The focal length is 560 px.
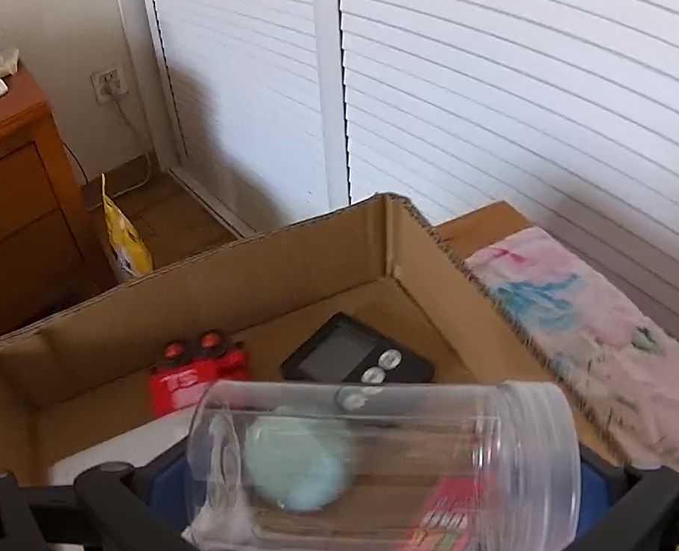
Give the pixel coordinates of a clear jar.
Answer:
(381, 482)

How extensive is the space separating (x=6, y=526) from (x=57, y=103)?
1.37 m

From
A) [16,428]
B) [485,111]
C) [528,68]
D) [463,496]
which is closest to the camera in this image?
[463,496]

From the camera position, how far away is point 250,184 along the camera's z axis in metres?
1.16

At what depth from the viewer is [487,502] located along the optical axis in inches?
4.57

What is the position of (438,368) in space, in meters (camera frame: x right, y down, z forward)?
(0.052, 0.049, 0.286)

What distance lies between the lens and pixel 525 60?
1.433 feet

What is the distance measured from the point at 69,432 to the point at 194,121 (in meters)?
1.11

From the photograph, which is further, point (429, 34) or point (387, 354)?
point (429, 34)

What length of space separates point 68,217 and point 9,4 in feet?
1.80

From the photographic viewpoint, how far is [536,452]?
0.11 metres

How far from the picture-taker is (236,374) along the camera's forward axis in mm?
270

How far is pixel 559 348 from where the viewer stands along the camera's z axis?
30.4 cm

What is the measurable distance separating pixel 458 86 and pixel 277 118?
45.4 cm

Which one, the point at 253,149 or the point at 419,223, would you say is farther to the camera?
the point at 253,149

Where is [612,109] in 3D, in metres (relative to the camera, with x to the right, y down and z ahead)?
(0.216, -0.137, 0.393)

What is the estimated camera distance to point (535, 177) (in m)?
0.50

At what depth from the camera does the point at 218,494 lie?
0.399ft
